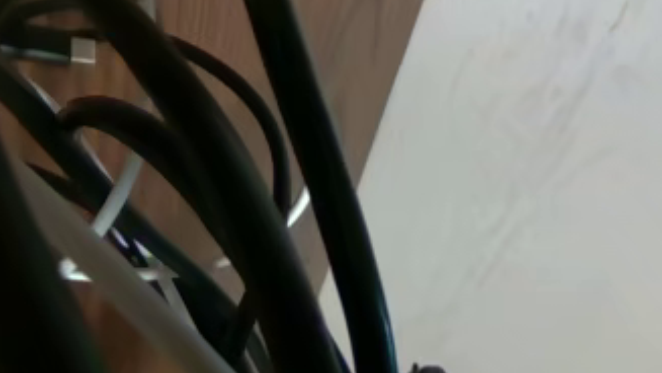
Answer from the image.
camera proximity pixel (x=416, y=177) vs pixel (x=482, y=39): pixel (x=482, y=39)
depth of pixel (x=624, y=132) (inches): 18.9
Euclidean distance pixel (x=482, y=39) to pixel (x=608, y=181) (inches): 5.8
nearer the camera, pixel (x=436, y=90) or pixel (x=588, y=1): pixel (x=588, y=1)
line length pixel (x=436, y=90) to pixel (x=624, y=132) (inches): 6.1
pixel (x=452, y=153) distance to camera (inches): 22.9
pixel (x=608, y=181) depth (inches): 20.1
